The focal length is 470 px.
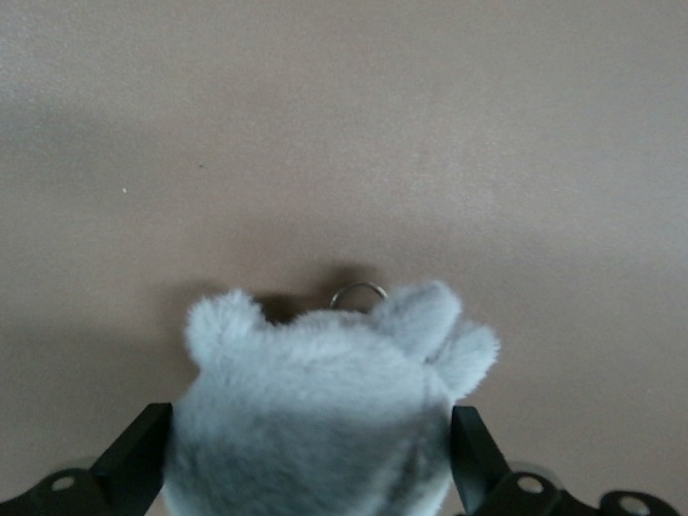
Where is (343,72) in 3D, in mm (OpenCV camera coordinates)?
(0, -63, 157)

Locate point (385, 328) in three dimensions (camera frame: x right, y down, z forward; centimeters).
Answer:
(1.2, 2.1, 14.0)

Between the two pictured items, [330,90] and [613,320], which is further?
[613,320]

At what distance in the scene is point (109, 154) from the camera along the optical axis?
14.5 centimetres

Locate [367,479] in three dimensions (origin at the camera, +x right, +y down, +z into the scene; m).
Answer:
(0.006, 0.059, 0.125)

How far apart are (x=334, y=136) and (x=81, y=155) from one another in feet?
0.26

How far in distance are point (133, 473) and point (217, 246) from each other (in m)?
0.07

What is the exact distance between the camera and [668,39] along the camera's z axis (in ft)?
0.61

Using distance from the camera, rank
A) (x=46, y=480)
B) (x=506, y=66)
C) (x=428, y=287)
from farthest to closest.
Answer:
(x=506, y=66) > (x=428, y=287) > (x=46, y=480)

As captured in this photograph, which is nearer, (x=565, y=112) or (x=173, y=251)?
(x=173, y=251)

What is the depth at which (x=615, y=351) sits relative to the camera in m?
0.21

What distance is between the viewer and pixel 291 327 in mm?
139

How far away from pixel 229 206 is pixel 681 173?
18.9cm

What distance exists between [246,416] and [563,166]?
0.15 m

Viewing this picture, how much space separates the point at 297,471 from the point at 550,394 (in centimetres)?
13.2

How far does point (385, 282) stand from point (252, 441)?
0.08 metres

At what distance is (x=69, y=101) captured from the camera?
14.0 cm

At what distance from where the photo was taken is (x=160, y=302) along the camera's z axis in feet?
0.51

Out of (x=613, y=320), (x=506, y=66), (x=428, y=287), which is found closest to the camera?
(x=428, y=287)

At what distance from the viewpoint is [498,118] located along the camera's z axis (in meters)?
0.17

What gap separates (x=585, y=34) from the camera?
17.7 centimetres

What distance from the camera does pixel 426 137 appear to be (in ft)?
0.56

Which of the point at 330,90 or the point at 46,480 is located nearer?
the point at 46,480
